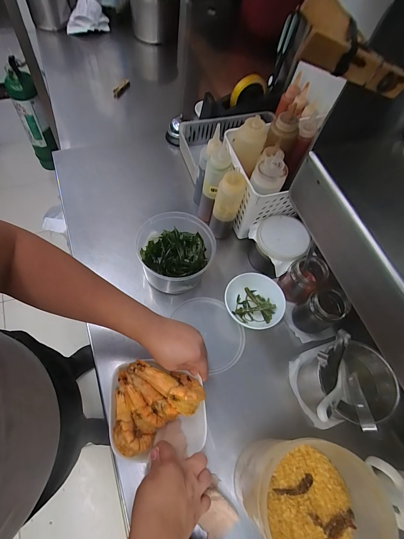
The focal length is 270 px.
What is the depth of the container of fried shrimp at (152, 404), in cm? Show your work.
Edges: (144, 360), (144, 461)
Actual size ≈ 15.7 cm
Size in the image = 461 − 360 = 101 px
Depth = focal length × actual size ÷ size in the image = 270 × 15.7 ÷ 101 = 42.0 cm
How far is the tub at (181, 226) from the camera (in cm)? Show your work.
Edges: (175, 211), (175, 295)
Actual size ≈ 16.5 cm
Size in the image = 295 − 211 = 84 px
Depth = focal length × actual size ÷ size in the image = 270 × 16.5 ÷ 84 = 53.0 cm
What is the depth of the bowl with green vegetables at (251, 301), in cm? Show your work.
Edges: (224, 301), (285, 301)
Actual size ≈ 11.8 cm
Size in the image = 285 − 224 = 61 px
Depth = focal length × actual size ÷ size in the image = 270 × 11.8 ÷ 61 = 52.2 cm
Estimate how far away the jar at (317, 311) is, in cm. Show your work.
Edges: (295, 327), (344, 295)
Actual size ≈ 10.5 cm
Size in the image = √((344 − 295)² + (327 − 295)²) = 59 px
Depth = focal length × actual size ÷ size in the image = 270 × 10.5 ÷ 59 = 48.1 cm
